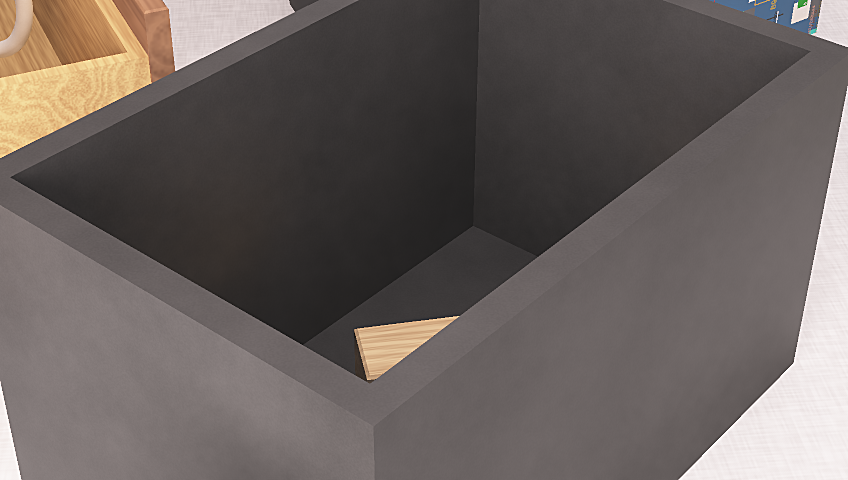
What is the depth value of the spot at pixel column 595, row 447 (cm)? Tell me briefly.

56.0cm from the camera.

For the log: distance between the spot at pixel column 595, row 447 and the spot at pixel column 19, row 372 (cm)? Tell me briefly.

It's about 22.3cm.

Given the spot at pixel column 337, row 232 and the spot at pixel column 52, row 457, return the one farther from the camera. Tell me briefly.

The spot at pixel column 337, row 232 sits farther back.

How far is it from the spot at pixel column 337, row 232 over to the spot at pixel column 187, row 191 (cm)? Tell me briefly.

11.1cm or so.

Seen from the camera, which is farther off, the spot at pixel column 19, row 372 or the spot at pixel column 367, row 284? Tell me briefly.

My answer is the spot at pixel column 367, row 284.

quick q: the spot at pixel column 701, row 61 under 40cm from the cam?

Nope.

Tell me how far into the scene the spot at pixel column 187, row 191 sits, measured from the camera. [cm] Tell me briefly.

60.9cm from the camera.

